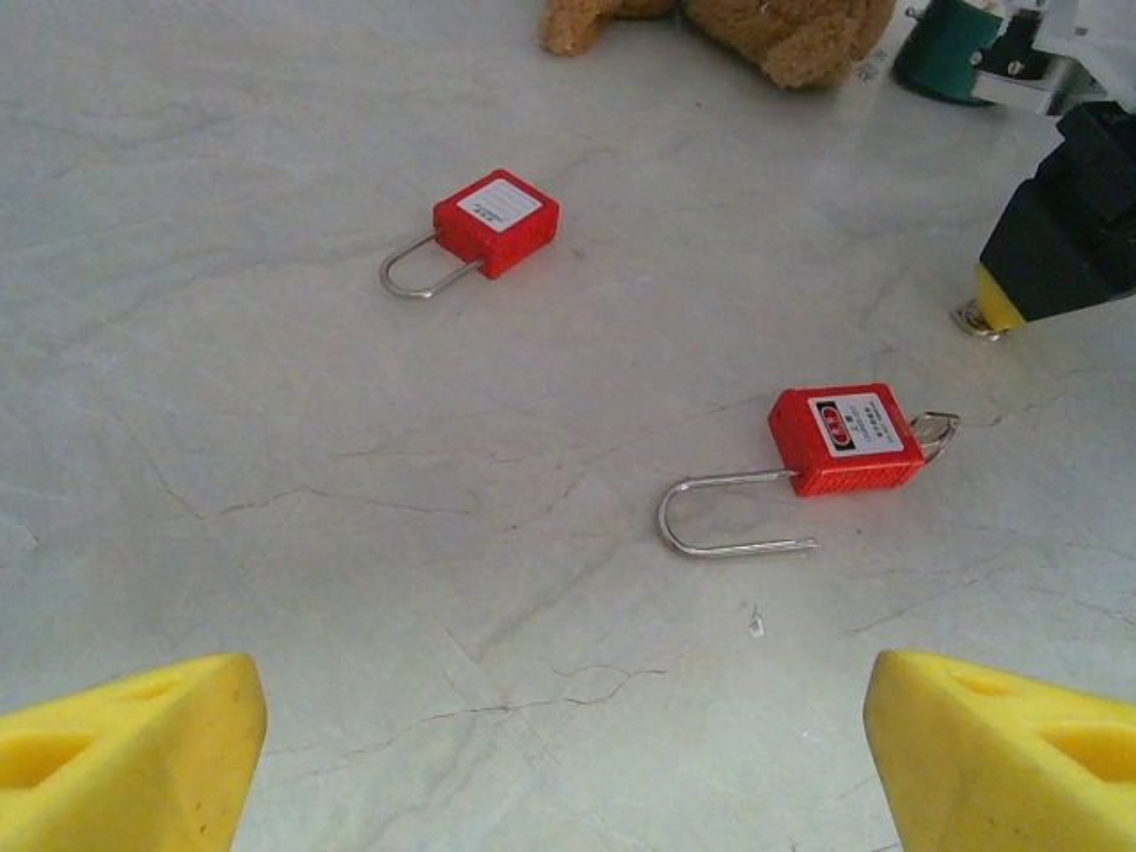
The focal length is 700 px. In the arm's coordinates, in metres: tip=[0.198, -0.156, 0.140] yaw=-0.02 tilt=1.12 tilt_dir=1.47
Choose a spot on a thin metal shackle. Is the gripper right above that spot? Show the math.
Thin metal shackle: at (474, 265)
Where the gripper would land: (489, 830)
Offset right in the picture ≈ -0.020 m
Offset up in the picture ≈ 0.221 m
Picture right, in the arm's axes = (cos(yaw), sin(yaw)) = (cos(-0.02), sin(-0.02)) = (1.000, -0.020)
Picture up, in the arm's axes = (-sin(yaw), cos(yaw)) = (0.020, 1.000)
Move = offset right · picture right + offset up · picture up = -0.020 · (1.000, -0.020) + 0.221 · (0.020, 1.000) = (-0.016, 0.221) m
Target = tip + move = (0.198, -0.156) + (-0.016, 0.221) = (0.182, 0.065) m
Length of the move = √((-0.016)² + 0.221²) = 0.222 m
Lined up (within 0.02 m)? 0.222 ≥ 0.02, so no
